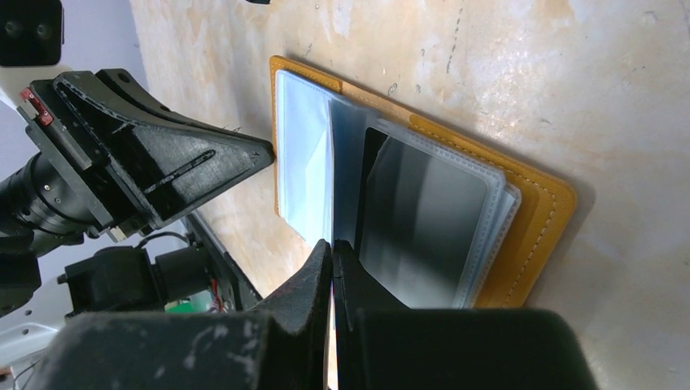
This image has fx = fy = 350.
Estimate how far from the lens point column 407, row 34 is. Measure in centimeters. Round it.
12 centimeters
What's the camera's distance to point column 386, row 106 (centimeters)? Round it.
13 centimeters
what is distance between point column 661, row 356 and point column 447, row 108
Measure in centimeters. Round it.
9 centimeters
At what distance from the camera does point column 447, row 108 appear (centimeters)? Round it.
12 centimeters
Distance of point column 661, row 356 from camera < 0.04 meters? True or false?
false
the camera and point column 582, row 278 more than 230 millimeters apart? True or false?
false
